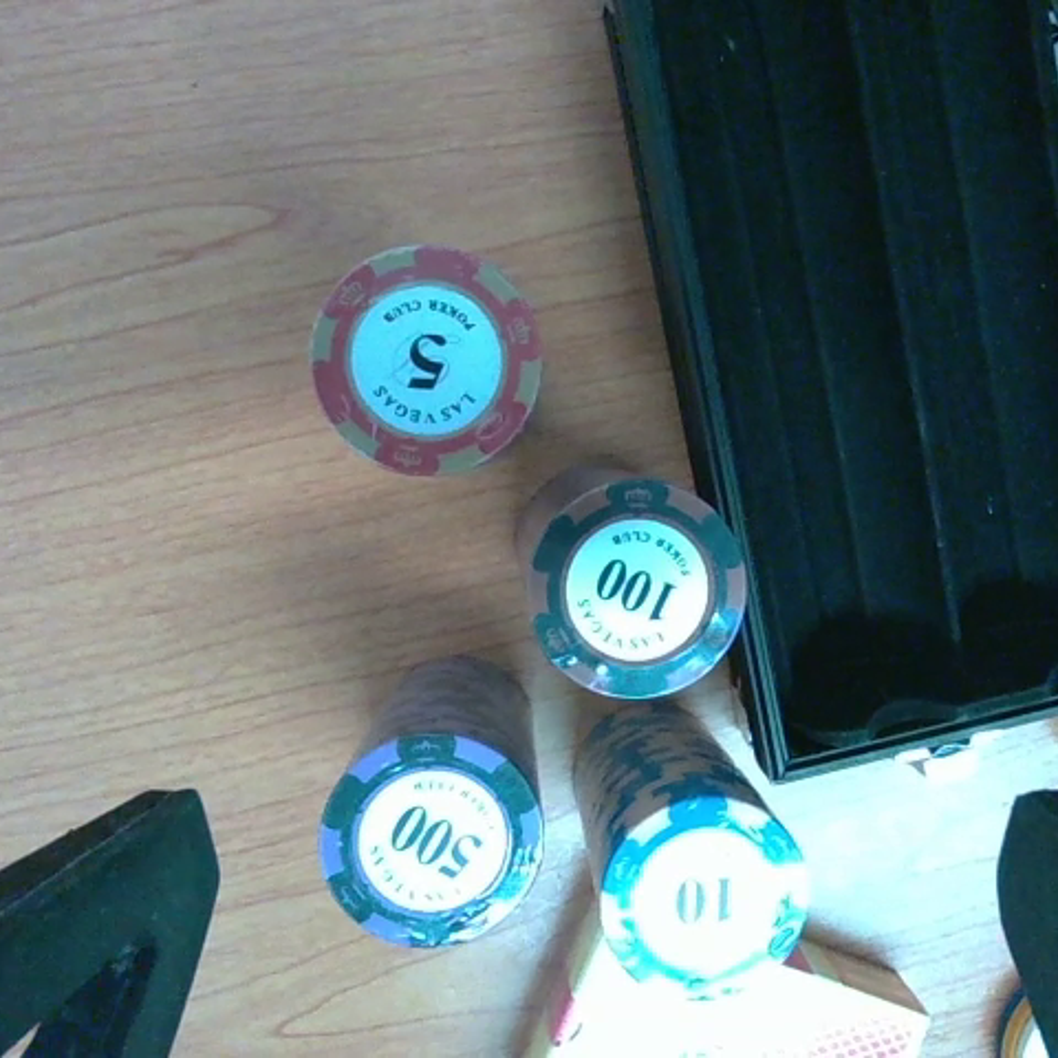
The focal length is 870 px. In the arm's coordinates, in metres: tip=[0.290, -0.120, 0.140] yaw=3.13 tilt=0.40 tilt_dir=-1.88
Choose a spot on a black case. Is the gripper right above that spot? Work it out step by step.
Black case: pixel (988, 318)
Going straight down, the gripper lands at: (545, 638)
Offset right in the image ≈ 0.111 m
Offset up in the image ≈ 0.080 m
Image right, in the arm's axes = (cos(yaw), sin(yaw)) = (cos(3.13), sin(3.13)) = (-1.000, 0.012)
Image up, in the arm's axes = (-sin(yaw), cos(yaw)) = (-0.012, -1.000)
Move = offset right · image right + offset up · image up = 0.111 · (-1.000, 0.012) + 0.080 · (-0.012, -1.000) = (-0.112, -0.079) m
Goal = tip + move = (0.290, -0.120) + (-0.112, -0.079) = (0.178, -0.199) m
Distance to move = √((-0.112)² + (-0.079)²) = 0.137 m
Lined up (within 0.02 m)? 0.137 ≥ 0.02, so no
